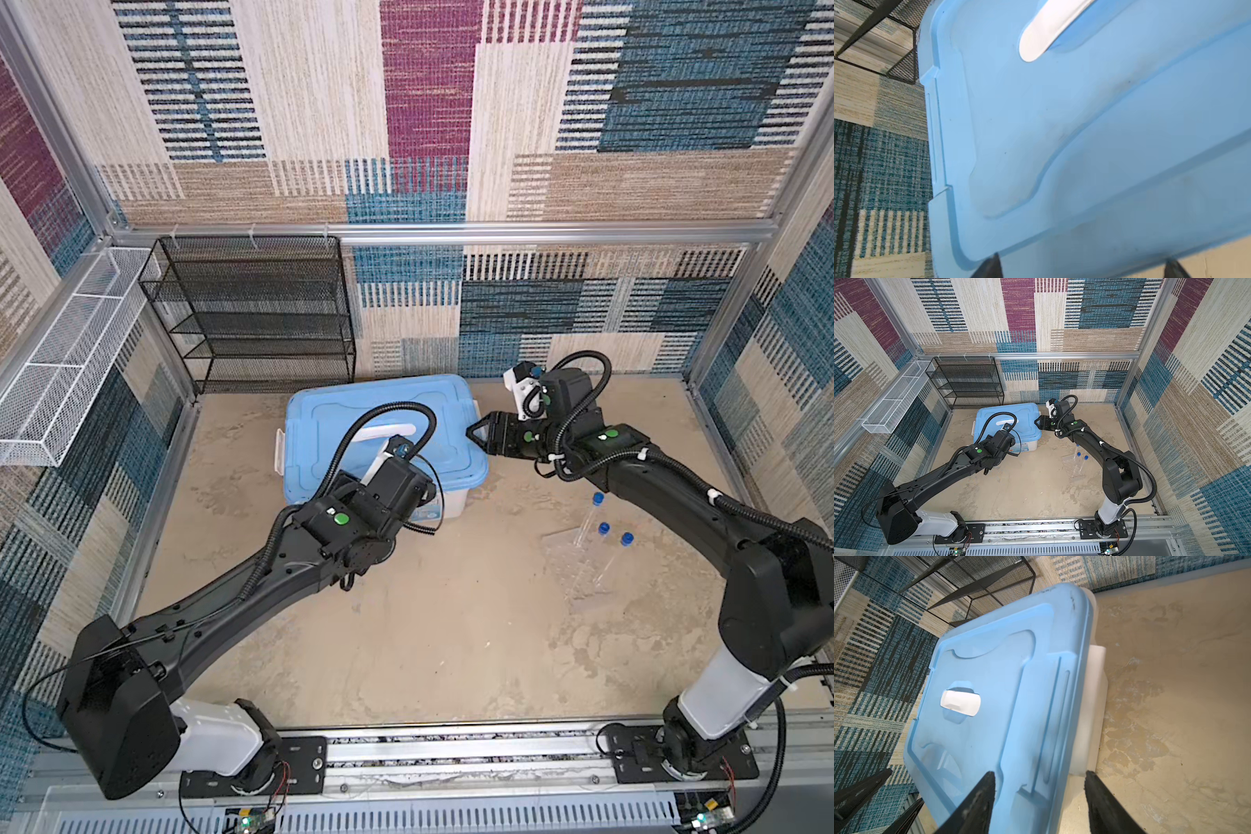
To line the gripper up with the blue lid near <1209, 100> in its own frame, it must move 51 mm up.
Relative to the end effector, the blue lid near <1209, 100> falls on the right.
The fingertips would come level with the blue lid near <1209, 100> after a forward move of 30 mm.
